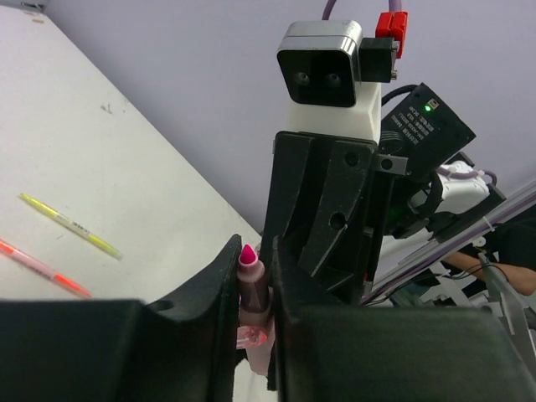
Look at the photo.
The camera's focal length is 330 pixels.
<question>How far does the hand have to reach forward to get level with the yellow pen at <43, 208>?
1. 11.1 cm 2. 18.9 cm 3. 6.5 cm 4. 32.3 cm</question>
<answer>2</answer>
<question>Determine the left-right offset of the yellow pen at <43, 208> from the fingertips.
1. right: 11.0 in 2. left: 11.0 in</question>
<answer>2</answer>
